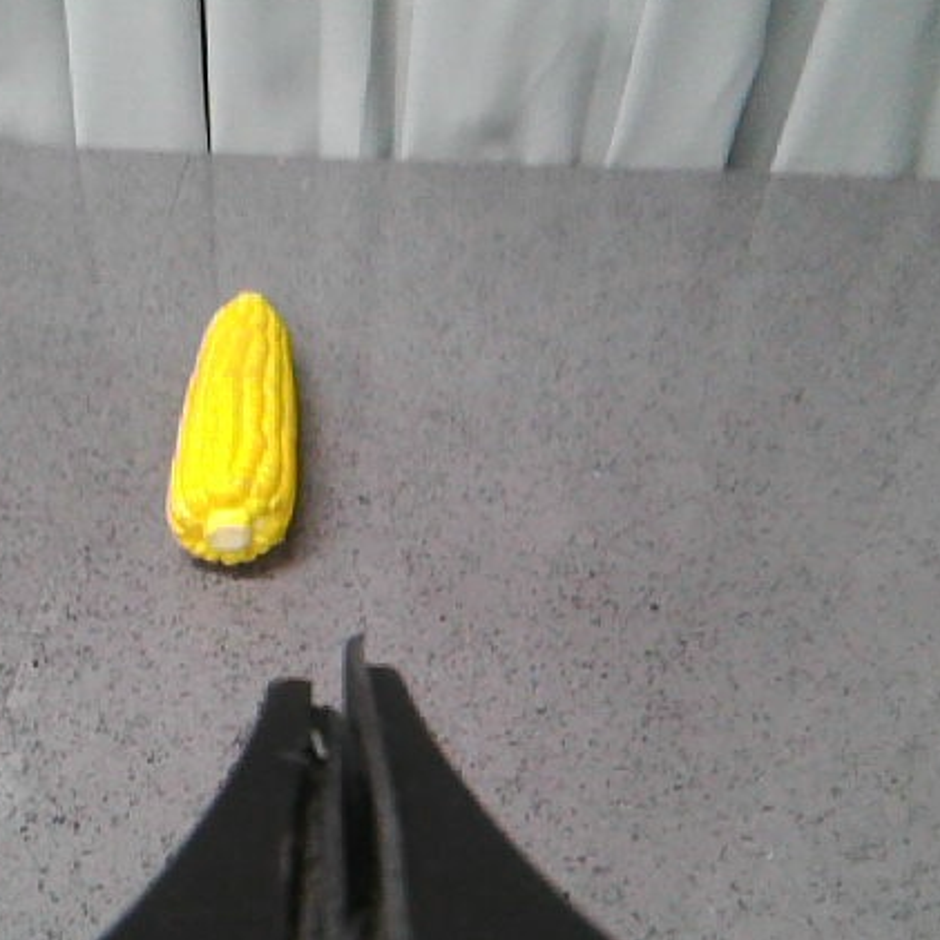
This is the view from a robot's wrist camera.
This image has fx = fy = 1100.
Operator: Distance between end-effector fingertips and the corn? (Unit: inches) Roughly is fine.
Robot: 12
